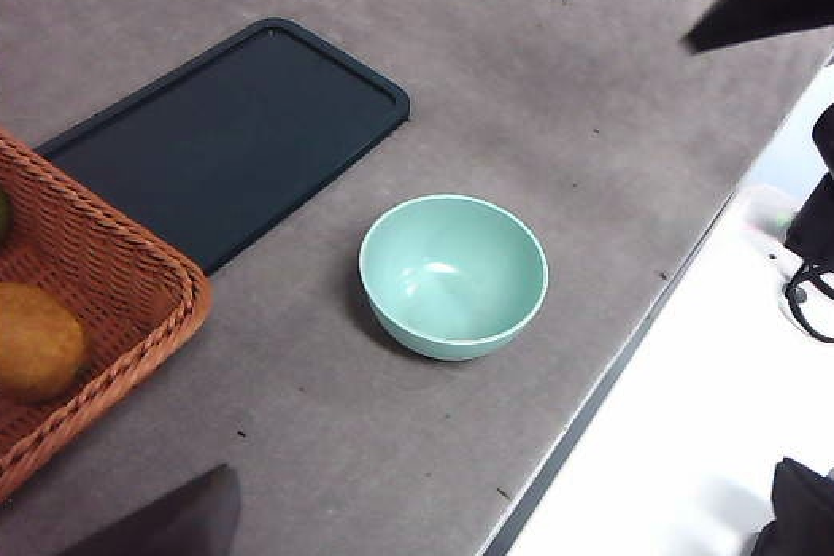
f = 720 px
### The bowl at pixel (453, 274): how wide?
0.122 m.

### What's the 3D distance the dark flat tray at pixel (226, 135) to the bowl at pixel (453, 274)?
0.210 m.

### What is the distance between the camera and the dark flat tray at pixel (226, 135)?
0.553 m.

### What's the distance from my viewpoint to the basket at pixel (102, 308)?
0.446 m.

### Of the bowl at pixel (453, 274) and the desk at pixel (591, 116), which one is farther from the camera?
The desk.

